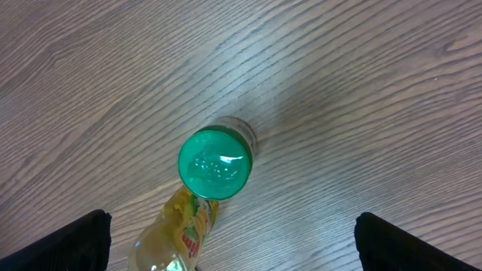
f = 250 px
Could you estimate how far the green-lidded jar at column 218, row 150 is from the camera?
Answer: The estimated depth of the green-lidded jar at column 218, row 150 from the camera is 20.9 cm.
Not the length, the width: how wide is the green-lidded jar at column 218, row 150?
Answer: Measured across, the green-lidded jar at column 218, row 150 comes to 6.3 cm.
